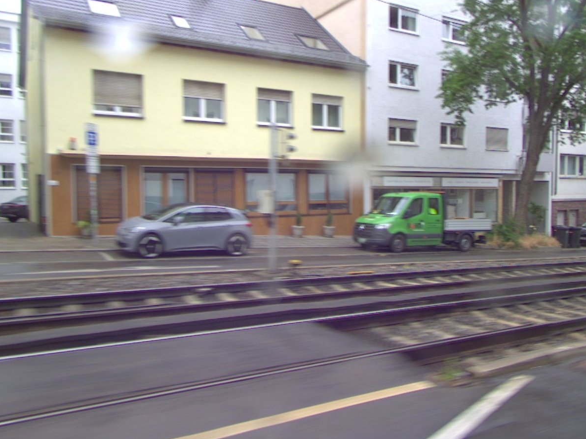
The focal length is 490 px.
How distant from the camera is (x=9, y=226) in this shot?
17432 millimetres

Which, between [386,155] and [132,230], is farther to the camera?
[386,155]

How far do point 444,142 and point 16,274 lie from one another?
2258 centimetres

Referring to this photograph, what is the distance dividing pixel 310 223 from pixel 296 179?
2.07 meters

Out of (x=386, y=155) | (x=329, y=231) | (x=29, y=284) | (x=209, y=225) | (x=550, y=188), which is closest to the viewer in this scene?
(x=29, y=284)

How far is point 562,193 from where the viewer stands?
109 ft

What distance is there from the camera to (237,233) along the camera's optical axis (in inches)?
603

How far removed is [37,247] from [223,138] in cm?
867

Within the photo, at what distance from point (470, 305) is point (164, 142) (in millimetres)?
13567

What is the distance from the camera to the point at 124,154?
689 inches

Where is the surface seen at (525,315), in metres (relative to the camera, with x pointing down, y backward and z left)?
(1.46, -7.96, -3.66)

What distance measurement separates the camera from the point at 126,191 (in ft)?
57.8

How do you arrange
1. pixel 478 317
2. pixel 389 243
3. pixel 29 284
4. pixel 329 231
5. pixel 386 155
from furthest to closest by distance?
pixel 386 155, pixel 329 231, pixel 389 243, pixel 29 284, pixel 478 317

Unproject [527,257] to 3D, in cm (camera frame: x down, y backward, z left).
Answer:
(118, -1640, -762)

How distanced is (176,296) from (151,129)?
37.0 feet

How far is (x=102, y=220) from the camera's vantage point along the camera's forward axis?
17202 mm

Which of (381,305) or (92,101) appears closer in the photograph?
(381,305)

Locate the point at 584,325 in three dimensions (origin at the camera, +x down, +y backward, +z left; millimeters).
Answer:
(1455, -7226, -4144)

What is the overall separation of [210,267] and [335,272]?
272 centimetres

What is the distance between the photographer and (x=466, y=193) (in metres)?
28.0

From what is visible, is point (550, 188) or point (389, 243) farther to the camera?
point (550, 188)

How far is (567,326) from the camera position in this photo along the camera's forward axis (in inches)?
278

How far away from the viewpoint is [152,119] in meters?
18.1
